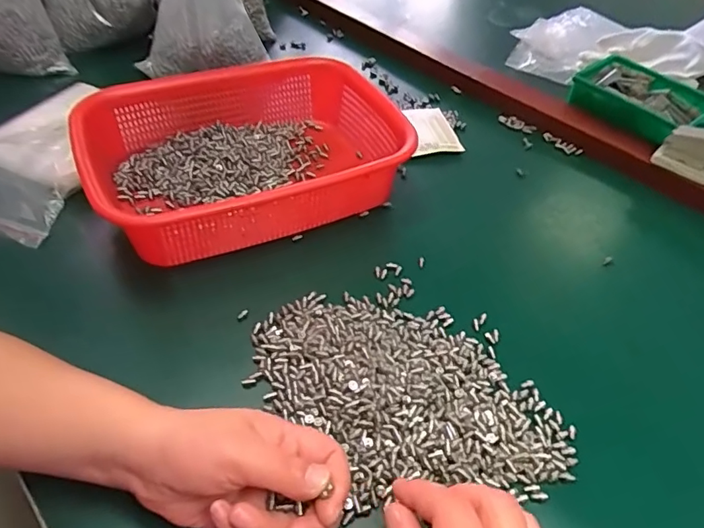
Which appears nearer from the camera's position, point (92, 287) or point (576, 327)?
point (92, 287)

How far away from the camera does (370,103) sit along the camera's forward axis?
57.9 cm

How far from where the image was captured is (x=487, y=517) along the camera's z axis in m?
0.25

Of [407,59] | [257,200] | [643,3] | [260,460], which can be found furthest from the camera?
[643,3]

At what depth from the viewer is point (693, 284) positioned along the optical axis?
0.57 m

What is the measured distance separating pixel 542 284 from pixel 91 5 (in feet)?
2.23

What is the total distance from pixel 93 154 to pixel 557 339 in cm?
54.6

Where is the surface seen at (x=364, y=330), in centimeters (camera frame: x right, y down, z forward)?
(1.0, 5.2, 40.8)

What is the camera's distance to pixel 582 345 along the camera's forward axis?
2.034ft

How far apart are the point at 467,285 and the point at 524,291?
0.07m

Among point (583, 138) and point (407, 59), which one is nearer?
point (583, 138)

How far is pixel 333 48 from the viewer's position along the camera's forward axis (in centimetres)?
77.8

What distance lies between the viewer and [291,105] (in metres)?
0.60

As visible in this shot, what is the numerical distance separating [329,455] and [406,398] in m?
0.09

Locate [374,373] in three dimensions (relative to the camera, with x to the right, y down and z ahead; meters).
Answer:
(0.016, 0.078, 0.374)

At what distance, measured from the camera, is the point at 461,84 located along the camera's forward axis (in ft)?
2.27

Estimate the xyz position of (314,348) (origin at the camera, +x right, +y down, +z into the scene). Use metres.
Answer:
(-0.028, 0.064, 0.394)

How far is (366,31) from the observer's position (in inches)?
31.65

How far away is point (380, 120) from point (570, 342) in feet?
1.12

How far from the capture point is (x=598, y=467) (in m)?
0.64

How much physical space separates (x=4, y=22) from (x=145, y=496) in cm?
61.3

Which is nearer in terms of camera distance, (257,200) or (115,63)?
(257,200)

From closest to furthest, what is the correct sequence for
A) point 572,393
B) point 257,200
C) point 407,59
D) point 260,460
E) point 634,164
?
point 260,460
point 257,200
point 634,164
point 572,393
point 407,59
